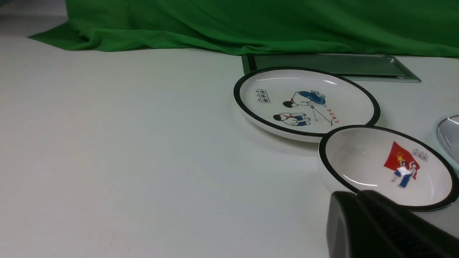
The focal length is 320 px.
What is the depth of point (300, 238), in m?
0.273
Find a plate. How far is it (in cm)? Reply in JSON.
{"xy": [300, 102], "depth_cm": 45.5}
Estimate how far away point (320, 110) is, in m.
0.439
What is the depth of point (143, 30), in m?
0.595
